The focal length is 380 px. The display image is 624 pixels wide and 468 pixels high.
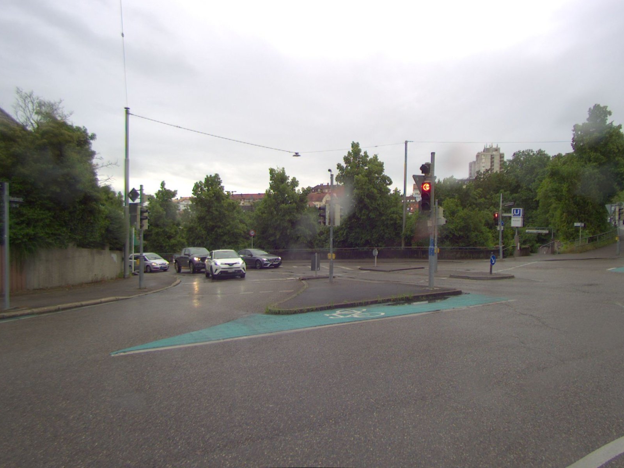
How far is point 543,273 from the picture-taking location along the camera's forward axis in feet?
50.4

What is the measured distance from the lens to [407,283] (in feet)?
41.6

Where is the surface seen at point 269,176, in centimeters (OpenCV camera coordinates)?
(-451, -583, 4079)

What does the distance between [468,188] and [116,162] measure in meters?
74.9

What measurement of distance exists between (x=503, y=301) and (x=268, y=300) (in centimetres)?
569

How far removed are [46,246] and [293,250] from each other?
24901mm

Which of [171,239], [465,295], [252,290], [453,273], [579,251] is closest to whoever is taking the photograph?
[465,295]

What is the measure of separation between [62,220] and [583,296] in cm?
1738

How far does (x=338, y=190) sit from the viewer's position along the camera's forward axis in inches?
1350

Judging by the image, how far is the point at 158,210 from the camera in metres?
47.4

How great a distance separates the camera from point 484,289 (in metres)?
11.4

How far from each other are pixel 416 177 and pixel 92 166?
12.7 metres

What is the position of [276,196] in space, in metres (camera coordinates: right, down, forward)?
(-3.75, -3.75, 40.11)

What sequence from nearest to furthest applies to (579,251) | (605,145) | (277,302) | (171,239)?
(277,302) < (579,251) < (605,145) < (171,239)

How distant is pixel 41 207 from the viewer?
13996 millimetres

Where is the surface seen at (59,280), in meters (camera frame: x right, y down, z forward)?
(-9.89, 1.75, 15.01)

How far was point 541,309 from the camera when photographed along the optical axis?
826 cm

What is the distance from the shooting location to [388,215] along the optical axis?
108 feet

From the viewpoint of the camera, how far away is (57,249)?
14820 mm

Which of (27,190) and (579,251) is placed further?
(579,251)

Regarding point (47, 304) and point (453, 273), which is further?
point (453, 273)

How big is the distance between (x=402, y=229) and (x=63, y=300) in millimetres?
25692

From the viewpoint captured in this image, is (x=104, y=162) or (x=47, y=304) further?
(x=104, y=162)
